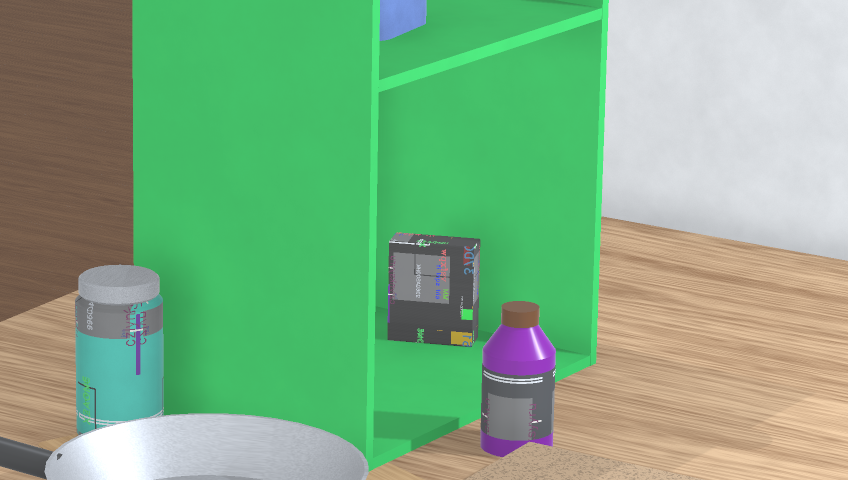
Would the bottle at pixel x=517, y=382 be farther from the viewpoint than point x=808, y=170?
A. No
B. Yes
A

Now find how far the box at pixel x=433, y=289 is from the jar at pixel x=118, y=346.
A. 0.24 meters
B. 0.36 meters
B

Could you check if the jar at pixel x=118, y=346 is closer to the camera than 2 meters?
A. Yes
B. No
B

